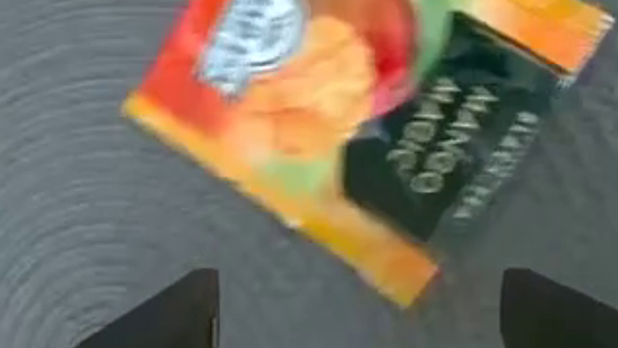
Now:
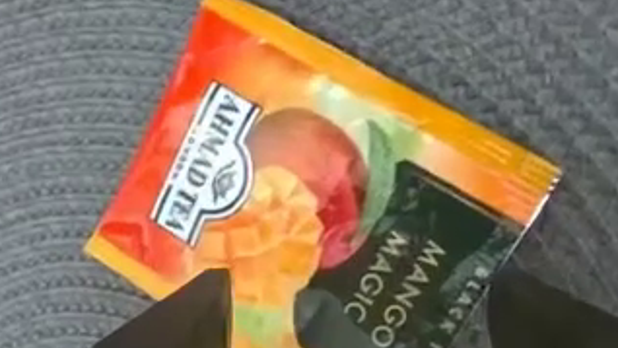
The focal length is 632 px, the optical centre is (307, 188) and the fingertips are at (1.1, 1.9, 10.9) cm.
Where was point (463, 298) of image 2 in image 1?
[508, 142]
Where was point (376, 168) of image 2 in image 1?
[426, 17]
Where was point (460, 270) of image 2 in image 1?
[507, 116]
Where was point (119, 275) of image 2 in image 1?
[159, 137]
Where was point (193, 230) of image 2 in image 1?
[241, 83]
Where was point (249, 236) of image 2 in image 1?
[298, 87]
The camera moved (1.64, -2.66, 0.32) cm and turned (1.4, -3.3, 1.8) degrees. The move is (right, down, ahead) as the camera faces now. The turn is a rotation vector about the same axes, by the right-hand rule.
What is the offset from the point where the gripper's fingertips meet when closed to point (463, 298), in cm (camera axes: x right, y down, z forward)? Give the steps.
Match in image 1: (508, 142)
Lens distortion: small
With the camera's turn undone = (508, 142) rotated by (-1.4, 3.3, -1.8) degrees = (547, 150)
Parallax in y = 150 - 298 = -148 px
Pixels from centre = 150 - 188 = -38 px
Depth = (focal length × move down - pixels from centre × move ahead) / parallax = (632 × (-2.66) - (-38) × 0.32) / (-148) = (-1681.12 - (-12.16)) / (-148) = -1668.96 / (-148) = 11.3 cm
Right of the camera = (x - centre x) × depth / focal length = (463 - 307) × 11.3 / 632 = 2.8 cm
Down from the camera = (y - centre y) × depth / focal length = (298 - 188) × 11.3 / 632 = 2.0 cm
From the fingertips = (right, down, depth) - fingertips = (2.8, 2.0, 11.3) - (1.1, 1.9, 10.9) = (1.7, 0.1, 0.4) cm
Between the fingers? yes
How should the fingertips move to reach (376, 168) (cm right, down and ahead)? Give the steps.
Match in image 1: (426, 17)
Lens distortion: small
With the camera's turn undone = (426, 17) rotated by (-1.4, 3.3, -1.8) degrees = (458, 27)
Parallax in y = 27 - 168 = -141 px
Pixels from centre = 27 - 188 = -161 px
Depth = (focal length × move down - pixels from centre × move ahead) / parallax = (632 × (-2.66) - (-161) × 0.32) / (-141) = (-1681.12 - (-51.52)) / (-141) = -1629.6 / (-141) = 11.6 cm
Right of the camera = (x - centre x) × depth / focal length = (376 - 307) × 11.6 / 632 = 1.3 cm
Down from the camera = (y - centre y) × depth / focal length = (168 - 188) × 11.6 / 632 = -0.4 cm
From the fingertips = (right, down, depth) - fingertips = (1.3, -0.4, 11.6) - (1.1, 1.9, 10.9) = (0.2, -2.3, 0.7) cm
Between the fingers? no
